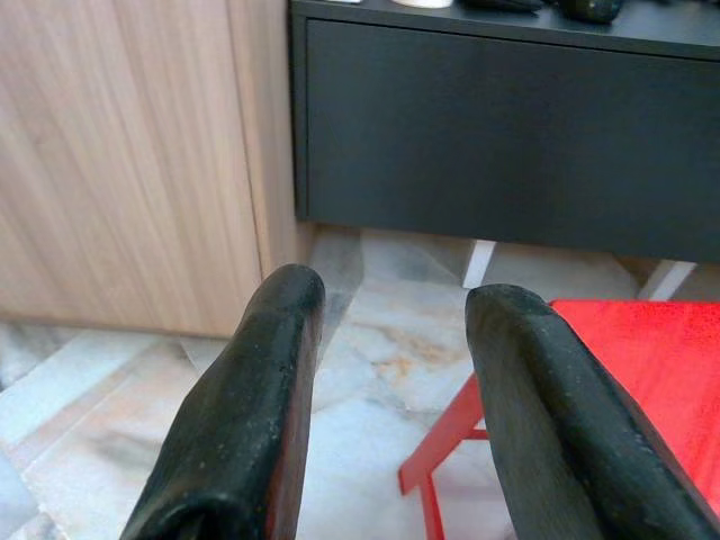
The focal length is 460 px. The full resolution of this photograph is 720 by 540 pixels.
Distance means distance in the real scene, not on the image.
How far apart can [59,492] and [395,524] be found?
0.477 metres

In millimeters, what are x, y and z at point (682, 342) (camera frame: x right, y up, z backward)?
(259, -61, -365)

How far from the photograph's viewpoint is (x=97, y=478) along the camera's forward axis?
65.1 centimetres

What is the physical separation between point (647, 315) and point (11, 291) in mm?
855

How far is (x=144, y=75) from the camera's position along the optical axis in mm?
458

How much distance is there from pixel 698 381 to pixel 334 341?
24.17 inches

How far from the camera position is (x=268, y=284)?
0.094 m

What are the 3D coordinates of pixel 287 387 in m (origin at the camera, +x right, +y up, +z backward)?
(-0.010, -0.016, -0.062)

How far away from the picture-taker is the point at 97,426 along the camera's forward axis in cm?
70.5

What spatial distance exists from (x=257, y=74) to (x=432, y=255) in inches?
26.78

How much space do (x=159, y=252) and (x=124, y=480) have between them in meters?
0.337

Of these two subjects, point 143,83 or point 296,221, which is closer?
point 143,83

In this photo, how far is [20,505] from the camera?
24.31 inches

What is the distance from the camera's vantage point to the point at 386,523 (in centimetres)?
63.9

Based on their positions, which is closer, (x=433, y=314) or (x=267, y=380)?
(x=267, y=380)

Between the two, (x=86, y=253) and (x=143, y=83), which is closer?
(x=143, y=83)

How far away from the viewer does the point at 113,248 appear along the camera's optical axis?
62.7 centimetres

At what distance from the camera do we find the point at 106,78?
1.513 ft

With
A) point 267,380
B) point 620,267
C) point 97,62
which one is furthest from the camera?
point 620,267

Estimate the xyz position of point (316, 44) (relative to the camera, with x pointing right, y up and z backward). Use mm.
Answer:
(-60, 287, -585)

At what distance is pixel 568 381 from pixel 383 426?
2.390ft

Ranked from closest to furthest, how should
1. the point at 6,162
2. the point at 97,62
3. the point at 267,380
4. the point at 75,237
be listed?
1. the point at 267,380
2. the point at 97,62
3. the point at 6,162
4. the point at 75,237

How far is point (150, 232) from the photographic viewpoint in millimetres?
601
